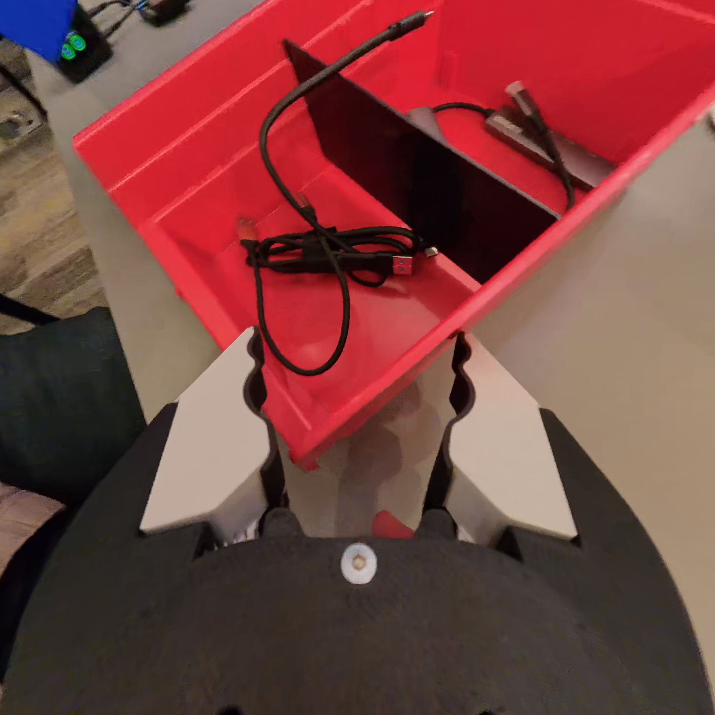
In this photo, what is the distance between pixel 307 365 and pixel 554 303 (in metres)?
0.17

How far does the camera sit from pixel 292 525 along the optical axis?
58mm

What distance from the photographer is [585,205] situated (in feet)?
0.35

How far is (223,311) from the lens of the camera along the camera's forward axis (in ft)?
0.57

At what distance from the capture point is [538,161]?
0.728ft

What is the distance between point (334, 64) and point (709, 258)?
25.0 centimetres

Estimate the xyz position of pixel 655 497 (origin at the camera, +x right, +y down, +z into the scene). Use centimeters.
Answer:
(15.3, 7.2, 15.4)

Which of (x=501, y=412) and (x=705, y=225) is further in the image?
(x=705, y=225)

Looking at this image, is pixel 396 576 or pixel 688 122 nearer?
pixel 396 576

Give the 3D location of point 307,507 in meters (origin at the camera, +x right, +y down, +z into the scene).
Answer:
(-0.030, 0.090, 0.180)

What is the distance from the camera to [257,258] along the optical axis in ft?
0.71

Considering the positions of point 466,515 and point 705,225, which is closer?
point 466,515

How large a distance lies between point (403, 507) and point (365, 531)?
1.00 inches

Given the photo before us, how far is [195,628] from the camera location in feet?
0.14

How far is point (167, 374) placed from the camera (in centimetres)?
22.5

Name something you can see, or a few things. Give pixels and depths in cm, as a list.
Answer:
- black divider (406,166): 16.9 cm
- red bin (155,162): 18.3 cm
- grey hub (542,143): 21.8 cm

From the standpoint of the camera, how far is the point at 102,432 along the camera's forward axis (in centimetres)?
26.0

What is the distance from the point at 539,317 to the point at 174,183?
0.826 ft
